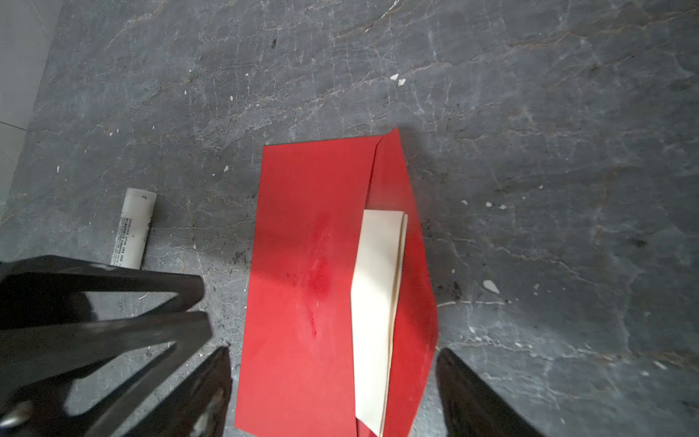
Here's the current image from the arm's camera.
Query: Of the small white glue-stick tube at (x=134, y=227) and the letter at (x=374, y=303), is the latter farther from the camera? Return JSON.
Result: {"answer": false}
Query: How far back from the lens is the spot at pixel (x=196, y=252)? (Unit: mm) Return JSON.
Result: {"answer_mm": 240}
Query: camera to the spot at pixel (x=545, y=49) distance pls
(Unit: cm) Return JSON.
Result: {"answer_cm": 15.3}
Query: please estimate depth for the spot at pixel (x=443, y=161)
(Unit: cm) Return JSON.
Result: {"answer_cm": 16.7}
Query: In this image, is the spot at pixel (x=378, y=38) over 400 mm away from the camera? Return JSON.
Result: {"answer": false}
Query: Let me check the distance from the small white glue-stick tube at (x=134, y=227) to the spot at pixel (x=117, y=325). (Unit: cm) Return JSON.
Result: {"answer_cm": 18.9}
